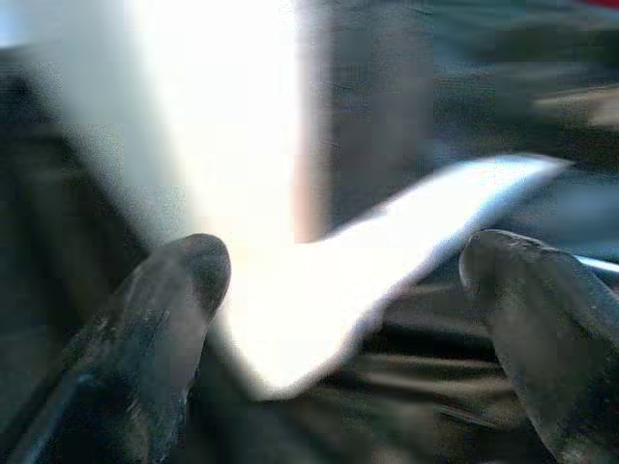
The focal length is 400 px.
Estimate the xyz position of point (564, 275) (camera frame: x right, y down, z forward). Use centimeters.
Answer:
(4.5, 0.8, 7.0)

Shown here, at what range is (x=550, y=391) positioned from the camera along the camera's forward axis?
0.228 feet

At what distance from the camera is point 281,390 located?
16.7 cm

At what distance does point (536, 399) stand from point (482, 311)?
25mm

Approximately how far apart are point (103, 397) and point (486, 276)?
0.265 feet

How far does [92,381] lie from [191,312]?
0.026 metres

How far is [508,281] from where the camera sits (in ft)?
0.272

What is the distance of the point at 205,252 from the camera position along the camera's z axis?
0.286 feet

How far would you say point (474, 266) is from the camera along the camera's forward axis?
98 mm

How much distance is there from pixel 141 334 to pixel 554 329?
70mm

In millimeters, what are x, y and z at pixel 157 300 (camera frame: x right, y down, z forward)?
(-27, 12, 67)

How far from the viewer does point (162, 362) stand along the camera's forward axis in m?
0.066

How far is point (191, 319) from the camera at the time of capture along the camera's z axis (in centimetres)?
7.9

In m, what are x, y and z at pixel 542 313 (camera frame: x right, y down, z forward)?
(0.042, 0.015, 0.071)

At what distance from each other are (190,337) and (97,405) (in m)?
0.025

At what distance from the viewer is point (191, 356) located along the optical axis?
79mm

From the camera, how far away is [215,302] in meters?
0.095

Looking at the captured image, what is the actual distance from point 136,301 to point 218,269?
0.029 meters
